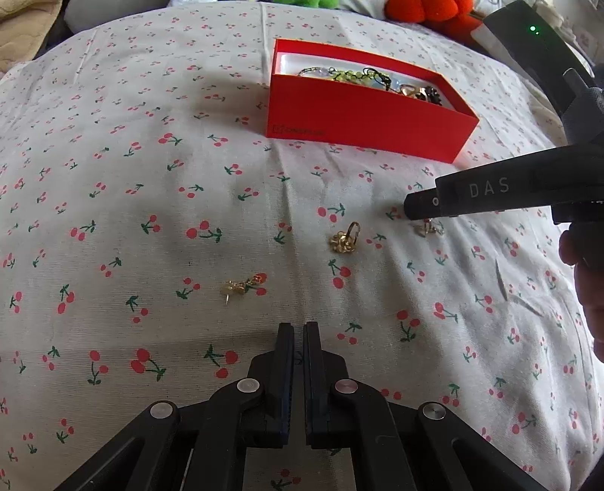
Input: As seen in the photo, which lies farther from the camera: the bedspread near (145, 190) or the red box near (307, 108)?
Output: The red box, it's more distant.
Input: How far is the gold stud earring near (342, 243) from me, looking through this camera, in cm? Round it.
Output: Somewhere near 16 cm.
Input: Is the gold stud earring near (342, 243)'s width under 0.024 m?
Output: yes
